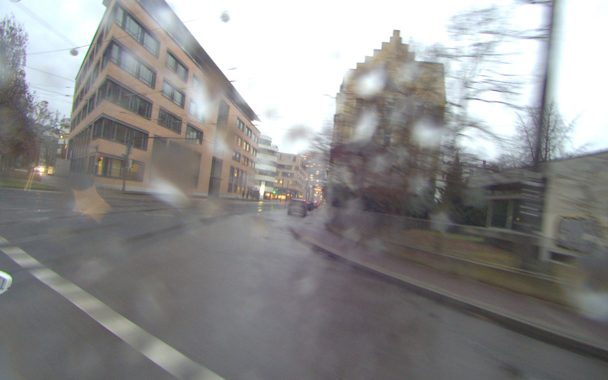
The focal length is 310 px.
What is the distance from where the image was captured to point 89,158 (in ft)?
109

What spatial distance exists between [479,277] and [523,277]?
0.95 meters

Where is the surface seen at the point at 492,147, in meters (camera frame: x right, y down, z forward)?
(6.72, -1.77, 11.23)

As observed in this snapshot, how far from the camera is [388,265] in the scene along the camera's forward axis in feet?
27.6

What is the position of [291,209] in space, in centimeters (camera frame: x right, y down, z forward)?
(-137, 101, 3084)

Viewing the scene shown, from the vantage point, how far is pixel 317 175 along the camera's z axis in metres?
16.8

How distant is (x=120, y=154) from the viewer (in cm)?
3221

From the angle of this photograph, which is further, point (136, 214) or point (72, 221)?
point (136, 214)

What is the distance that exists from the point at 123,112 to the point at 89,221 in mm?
26874

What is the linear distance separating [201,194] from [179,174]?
8.95 meters

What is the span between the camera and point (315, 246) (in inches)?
435

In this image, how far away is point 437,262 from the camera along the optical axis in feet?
28.6

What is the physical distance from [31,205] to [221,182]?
52.1 metres

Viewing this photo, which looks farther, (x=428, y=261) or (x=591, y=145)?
(x=591, y=145)

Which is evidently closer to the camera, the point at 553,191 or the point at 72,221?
the point at 72,221

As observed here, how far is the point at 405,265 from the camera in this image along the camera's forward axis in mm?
8762

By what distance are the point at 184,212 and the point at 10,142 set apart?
26313mm

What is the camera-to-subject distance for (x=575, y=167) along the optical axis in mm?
14703

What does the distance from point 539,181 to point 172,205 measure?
20.2 meters

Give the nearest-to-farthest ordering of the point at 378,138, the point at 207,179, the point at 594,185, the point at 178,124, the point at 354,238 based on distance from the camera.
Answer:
the point at 378,138 < the point at 354,238 < the point at 594,185 < the point at 178,124 < the point at 207,179

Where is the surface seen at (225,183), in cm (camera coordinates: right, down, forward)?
(-1671, -306, 6576)

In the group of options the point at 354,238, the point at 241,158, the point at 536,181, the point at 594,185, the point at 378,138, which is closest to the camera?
the point at 536,181

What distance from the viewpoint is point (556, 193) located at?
15756 mm
